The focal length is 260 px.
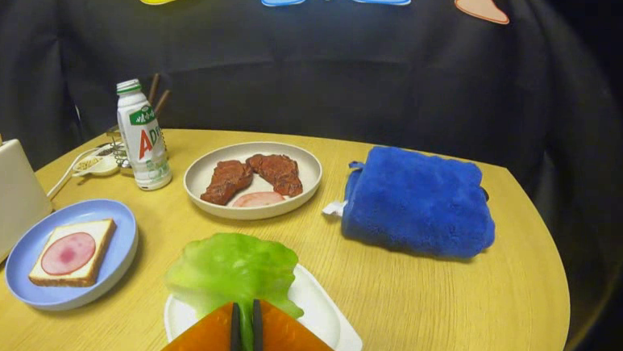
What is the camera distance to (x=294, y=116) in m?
0.644

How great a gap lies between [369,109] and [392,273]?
45.2cm

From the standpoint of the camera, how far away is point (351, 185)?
381 mm

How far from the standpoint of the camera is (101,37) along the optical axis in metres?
0.563

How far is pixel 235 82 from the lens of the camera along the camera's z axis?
2.034ft

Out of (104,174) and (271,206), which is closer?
(271,206)

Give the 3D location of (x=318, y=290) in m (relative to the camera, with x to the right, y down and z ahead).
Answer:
(0.011, 0.113, 0.210)

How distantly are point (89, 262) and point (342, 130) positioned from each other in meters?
0.591

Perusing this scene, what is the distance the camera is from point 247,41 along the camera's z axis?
0.560m

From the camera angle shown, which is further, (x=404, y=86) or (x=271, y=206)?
(x=404, y=86)

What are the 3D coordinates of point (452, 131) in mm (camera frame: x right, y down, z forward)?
(356, -130, 578)

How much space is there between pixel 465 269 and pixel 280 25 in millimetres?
638

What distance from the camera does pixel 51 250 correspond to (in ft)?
0.610

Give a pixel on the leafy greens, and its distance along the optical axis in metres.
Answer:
(233,266), 0.148 metres

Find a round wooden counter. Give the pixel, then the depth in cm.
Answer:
(446, 319), 19.9 cm

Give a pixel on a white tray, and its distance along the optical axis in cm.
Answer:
(322, 311), 19.2 cm

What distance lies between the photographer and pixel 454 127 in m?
0.573

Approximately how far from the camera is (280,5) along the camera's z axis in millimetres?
501

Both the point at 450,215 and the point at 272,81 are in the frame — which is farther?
the point at 272,81

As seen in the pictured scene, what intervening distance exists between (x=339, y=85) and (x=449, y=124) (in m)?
0.285
